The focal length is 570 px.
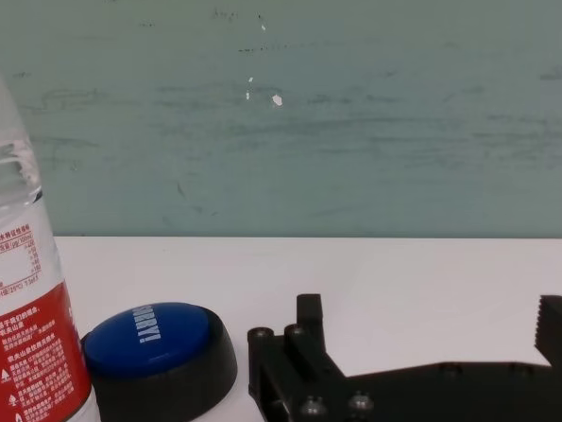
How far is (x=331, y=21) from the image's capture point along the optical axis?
45.3 cm

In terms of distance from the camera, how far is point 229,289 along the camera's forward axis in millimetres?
430

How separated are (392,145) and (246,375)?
23.9 centimetres

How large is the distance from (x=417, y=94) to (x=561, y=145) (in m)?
0.115

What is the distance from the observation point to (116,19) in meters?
0.503

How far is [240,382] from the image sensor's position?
1.029ft

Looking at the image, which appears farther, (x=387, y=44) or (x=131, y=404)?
(x=387, y=44)

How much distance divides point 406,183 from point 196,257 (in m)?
0.190

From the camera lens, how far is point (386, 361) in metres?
0.318

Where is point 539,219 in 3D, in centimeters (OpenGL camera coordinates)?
(20.9, -0.7, -46.2)

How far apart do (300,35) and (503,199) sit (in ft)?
0.689

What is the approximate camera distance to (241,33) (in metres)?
0.476

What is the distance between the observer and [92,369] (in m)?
0.284

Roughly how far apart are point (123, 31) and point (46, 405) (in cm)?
36.4

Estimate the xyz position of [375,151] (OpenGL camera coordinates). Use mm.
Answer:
(79, 49, -476)

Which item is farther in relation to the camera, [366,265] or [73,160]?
[73,160]

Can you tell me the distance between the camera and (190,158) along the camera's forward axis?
527 millimetres

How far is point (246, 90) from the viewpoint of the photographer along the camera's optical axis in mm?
491

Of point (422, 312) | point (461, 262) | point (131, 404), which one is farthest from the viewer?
point (461, 262)

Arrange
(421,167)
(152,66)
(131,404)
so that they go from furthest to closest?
(152,66)
(421,167)
(131,404)

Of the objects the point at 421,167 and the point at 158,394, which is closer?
the point at 158,394

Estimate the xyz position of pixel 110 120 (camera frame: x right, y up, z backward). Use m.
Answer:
(-0.158, 0.083, -0.538)

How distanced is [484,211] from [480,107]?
8.6 centimetres
